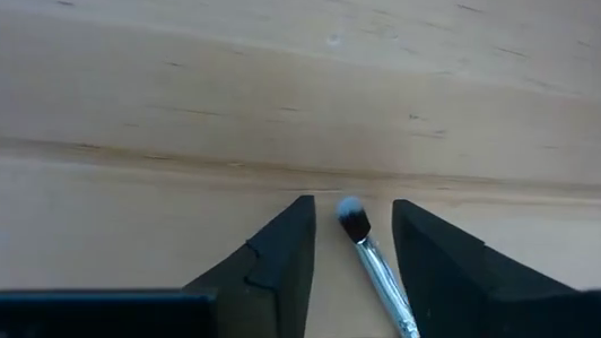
Q1. I need to know whether the thin dark paintbrush near [368, 265] is less than 2.7 centimetres from the hand's fingertips. True or false?
A1. True.

